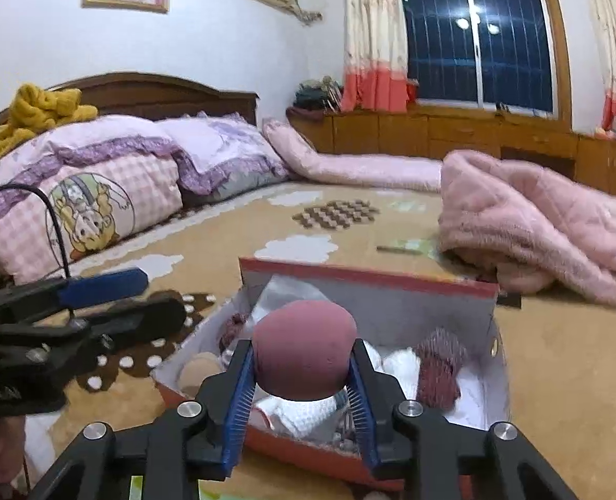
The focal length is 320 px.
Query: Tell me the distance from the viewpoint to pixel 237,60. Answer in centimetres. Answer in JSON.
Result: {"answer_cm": 196.4}
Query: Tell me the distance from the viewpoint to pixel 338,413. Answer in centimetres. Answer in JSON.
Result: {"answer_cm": 20.4}
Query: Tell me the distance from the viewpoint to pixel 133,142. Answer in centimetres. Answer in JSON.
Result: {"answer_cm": 78.5}
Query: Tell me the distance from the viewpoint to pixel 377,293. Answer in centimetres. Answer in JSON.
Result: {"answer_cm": 30.4}
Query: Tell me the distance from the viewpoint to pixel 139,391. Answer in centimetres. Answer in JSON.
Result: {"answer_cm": 27.7}
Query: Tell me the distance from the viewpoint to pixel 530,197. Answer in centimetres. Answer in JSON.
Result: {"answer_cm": 47.6}
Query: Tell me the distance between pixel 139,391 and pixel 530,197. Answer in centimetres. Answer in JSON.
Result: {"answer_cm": 66.0}
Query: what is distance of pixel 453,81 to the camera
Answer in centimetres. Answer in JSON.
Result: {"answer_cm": 233.2}
